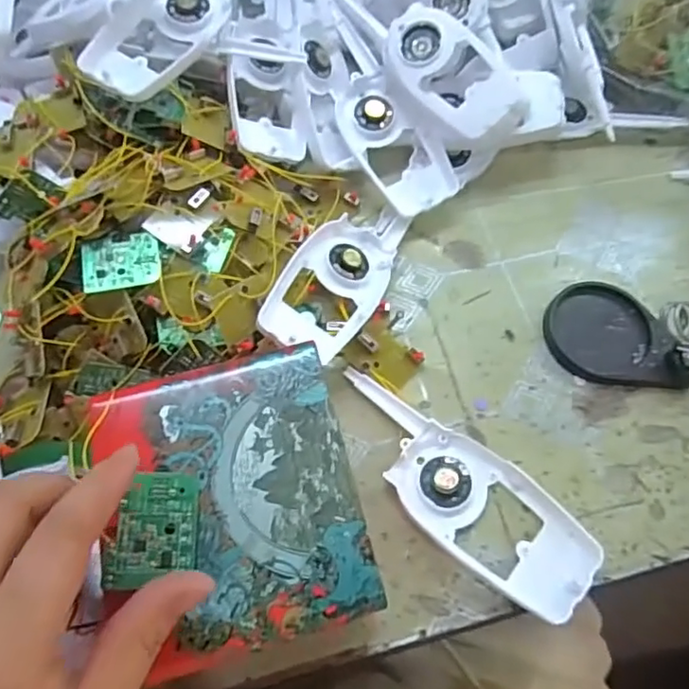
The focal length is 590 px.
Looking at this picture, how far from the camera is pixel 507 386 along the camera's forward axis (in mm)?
374

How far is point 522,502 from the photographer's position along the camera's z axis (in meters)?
0.342

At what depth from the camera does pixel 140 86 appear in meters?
0.349

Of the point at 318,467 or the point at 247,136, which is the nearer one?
the point at 318,467

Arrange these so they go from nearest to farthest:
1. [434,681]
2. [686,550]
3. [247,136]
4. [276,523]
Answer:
1. [276,523]
2. [686,550]
3. [247,136]
4. [434,681]

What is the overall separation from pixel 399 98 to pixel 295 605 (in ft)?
1.096

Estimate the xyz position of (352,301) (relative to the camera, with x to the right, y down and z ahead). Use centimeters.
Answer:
(0.5, -2.9, 37.8)

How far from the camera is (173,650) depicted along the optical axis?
0.762 feet

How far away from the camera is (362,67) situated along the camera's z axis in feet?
1.358

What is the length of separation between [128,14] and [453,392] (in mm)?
321

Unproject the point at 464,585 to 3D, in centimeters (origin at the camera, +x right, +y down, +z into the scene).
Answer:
(6.3, 12.6, 32.8)

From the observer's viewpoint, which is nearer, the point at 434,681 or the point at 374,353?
the point at 374,353

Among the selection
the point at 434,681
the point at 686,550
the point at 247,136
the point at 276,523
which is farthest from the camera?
the point at 434,681

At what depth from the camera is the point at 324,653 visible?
12.43 inches

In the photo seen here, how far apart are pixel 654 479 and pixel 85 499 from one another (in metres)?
0.306

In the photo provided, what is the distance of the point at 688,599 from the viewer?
1021 millimetres

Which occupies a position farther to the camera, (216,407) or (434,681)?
(434,681)

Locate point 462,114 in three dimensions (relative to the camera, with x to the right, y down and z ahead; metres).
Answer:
(0.081, -0.157, 0.387)

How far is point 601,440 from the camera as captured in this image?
1.177 ft

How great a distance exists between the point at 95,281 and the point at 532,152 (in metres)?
0.335

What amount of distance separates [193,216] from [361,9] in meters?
0.212

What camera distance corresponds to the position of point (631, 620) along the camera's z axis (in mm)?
1056
